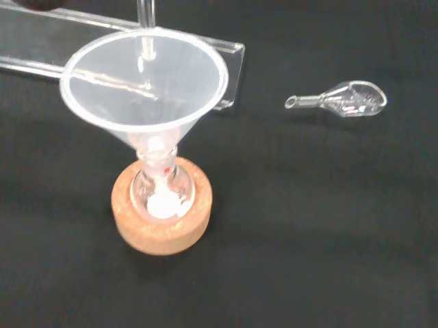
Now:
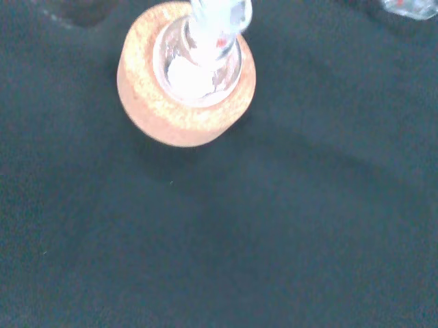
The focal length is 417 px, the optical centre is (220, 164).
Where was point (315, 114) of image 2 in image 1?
[297, 206]
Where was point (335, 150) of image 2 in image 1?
[320, 231]
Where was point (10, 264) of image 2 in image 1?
out of view
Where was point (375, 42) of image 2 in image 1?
[337, 141]
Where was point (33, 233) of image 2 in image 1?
out of view
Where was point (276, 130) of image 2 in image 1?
[266, 225]
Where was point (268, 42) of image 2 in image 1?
[249, 162]
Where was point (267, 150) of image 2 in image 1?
[262, 242]
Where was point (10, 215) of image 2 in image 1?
out of view
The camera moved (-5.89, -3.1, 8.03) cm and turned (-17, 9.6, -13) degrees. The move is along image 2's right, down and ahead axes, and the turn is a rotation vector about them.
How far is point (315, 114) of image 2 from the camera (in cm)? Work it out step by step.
Same point in image 1: (297, 206)
Lens distortion: small
Corrected for the turn = (297, 206) rotated by (17, -9.6, 13) degrees = (230, 91)
Parallax in x = 230 - 315 = -85 px
Pixels from centre = 230 - 220 = 10 px
Depth = (focal length * move right - pixels from centre * move ahead) / parallax = (417 * (-5.89) - 10 * 8.03) / (-85) = (-2456.13 - 80.3) / (-85) = -2536.43 / (-85) = 29.8 cm
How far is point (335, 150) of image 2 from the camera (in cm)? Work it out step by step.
Same point in image 1: (320, 231)
Lens distortion: small
Corrected for the turn = (320, 231) rotated by (17, -9.6, 13) degrees = (245, 119)
Parallax in x = 245 - 335 = -90 px
Pixels from centre = 245 - 220 = 25 px
Depth = (focal length * move right - pixels from centre * move ahead) / parallax = (417 * (-5.89) - 25 * 8.03) / (-90) = (-2456.13 - 200.75) / (-90) = -2656.88 / (-90) = 29.5 cm
